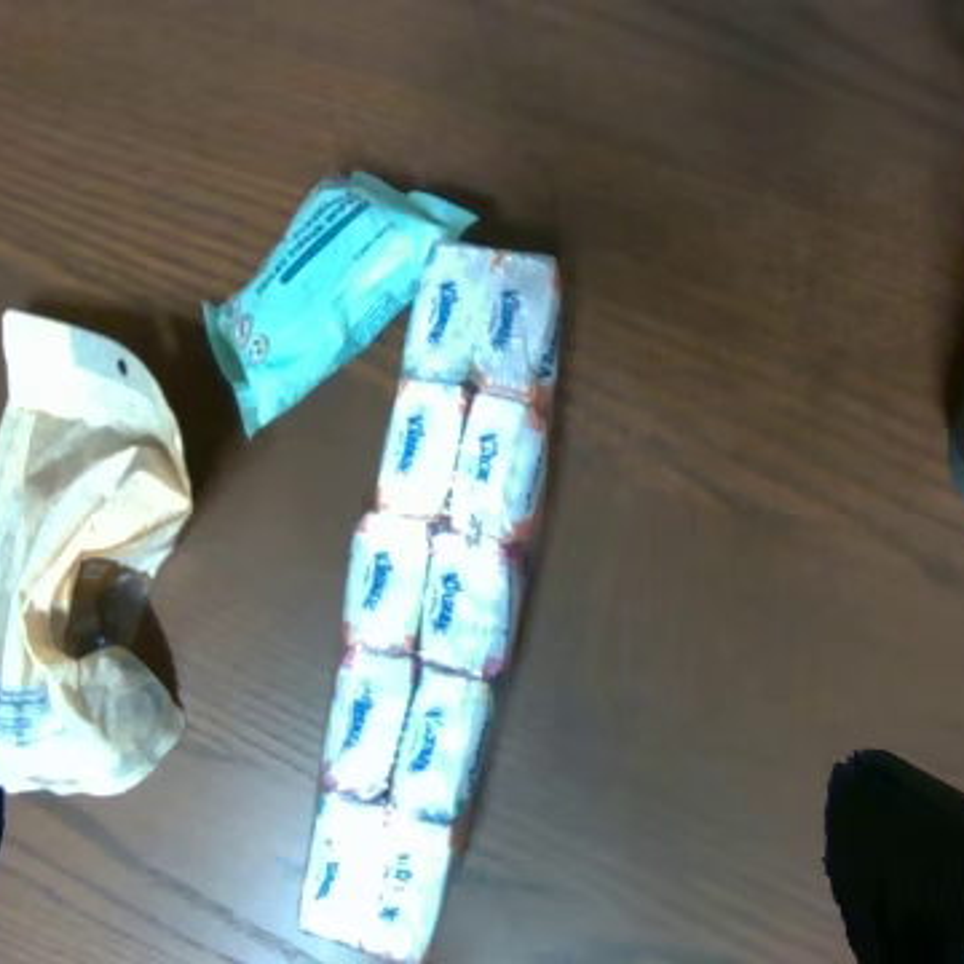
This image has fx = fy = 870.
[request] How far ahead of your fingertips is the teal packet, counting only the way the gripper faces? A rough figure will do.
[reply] 297 millimeters
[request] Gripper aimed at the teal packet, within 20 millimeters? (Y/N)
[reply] N
